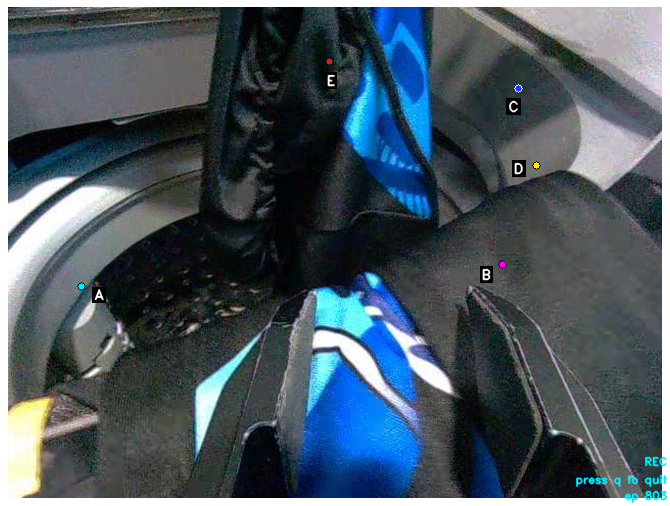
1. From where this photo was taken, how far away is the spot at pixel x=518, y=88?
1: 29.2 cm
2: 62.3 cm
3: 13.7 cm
1
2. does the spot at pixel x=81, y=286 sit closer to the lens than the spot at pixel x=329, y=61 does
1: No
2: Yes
1
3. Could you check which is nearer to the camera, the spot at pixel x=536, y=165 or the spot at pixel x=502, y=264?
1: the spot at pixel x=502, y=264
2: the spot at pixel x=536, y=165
1
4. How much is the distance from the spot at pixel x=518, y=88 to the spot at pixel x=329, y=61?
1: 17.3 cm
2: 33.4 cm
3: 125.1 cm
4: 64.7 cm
1
